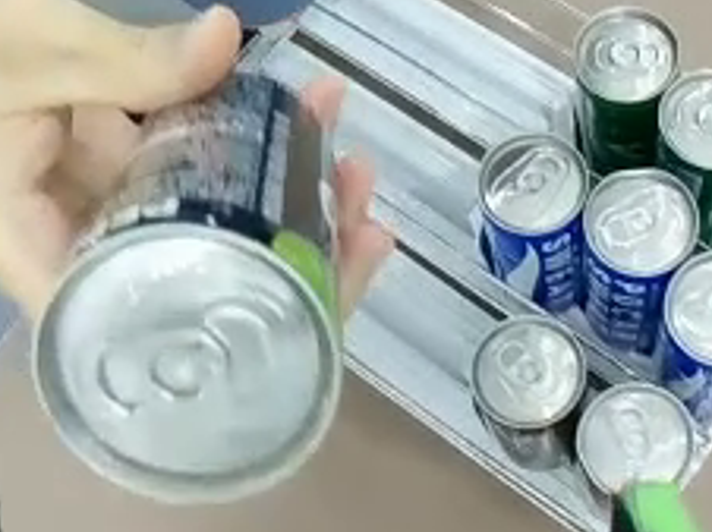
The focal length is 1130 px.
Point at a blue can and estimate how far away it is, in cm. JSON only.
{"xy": [534, 174], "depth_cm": 51.1}
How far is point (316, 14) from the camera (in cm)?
73.1
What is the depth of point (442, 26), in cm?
70.7
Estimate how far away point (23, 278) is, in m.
0.32
